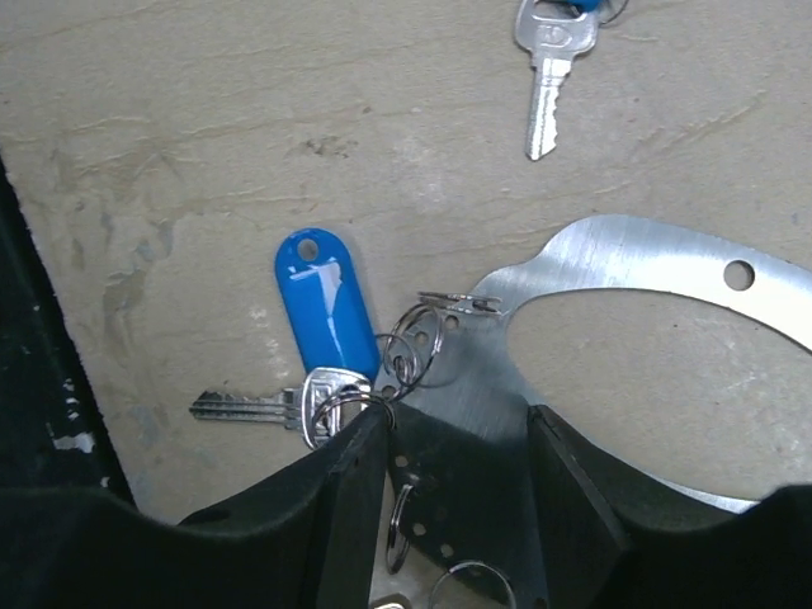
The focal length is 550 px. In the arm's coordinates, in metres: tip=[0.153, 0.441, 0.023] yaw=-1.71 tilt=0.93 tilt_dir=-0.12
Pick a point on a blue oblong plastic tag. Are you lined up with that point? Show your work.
Blue oblong plastic tag: pixel (319, 282)
Where the gripper would land if it went straight down: (459, 407)
Gap right in the picture: about -0.039 m
Gap up in the picture: about 0.036 m
Picture right, in the arm's axes = (cos(yaw), sin(yaw)) = (cos(-1.71), sin(-1.71)) = (-0.139, -0.990)
Picture up, in the arm's axes = (-sin(yaw), cos(yaw)) = (0.990, -0.139)
Move = gap right * picture right + gap up * picture up = -0.039 * (-0.139, -0.990) + 0.036 * (0.990, -0.139) = (0.041, 0.034) m
New position = tip + move = (0.153, 0.441) + (0.041, 0.034) = (0.194, 0.475) m
Length of the move = sqrt(0.041^2 + 0.034^2) = 0.053 m
Lined up (within 0.02 m)? 0.053 >= 0.02, so no
